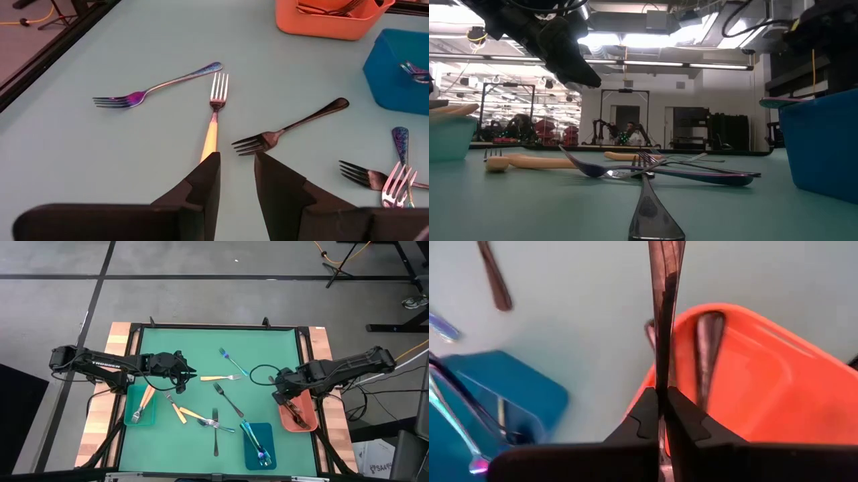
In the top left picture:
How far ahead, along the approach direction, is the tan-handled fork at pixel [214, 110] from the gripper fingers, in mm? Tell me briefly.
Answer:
Still 200 millimetres.
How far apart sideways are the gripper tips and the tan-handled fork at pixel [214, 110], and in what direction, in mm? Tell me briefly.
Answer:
Looks like 13 millimetres left.
